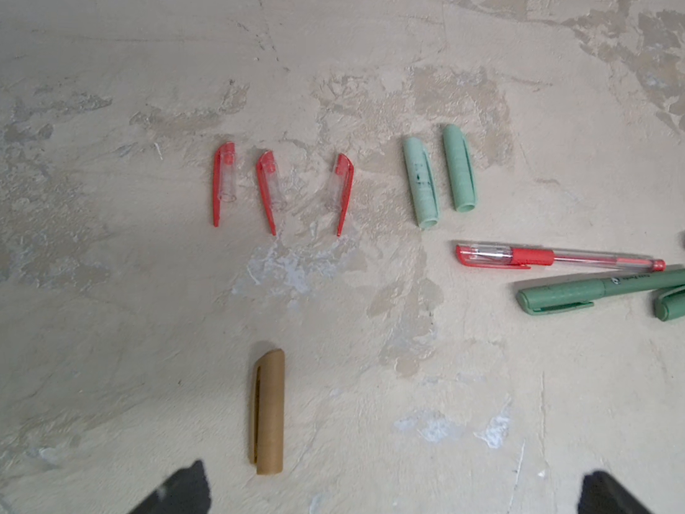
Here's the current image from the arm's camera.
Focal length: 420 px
Input: The bronze cap at (x=266, y=411) closer than 17 centimetres to the lens? (yes/no)
Output: no
Input: The spot at pixel (x=588, y=171) closer than 60 centimetres to the lens? (yes/no)
Output: yes
Input: The spot at pixel (x=401, y=24) closer than 60 centimetres to the lens? (yes/no)
Output: yes
Input: The spot at pixel (x=427, y=220) closer than 10 centimetres to the lens? (yes/no)
Output: no
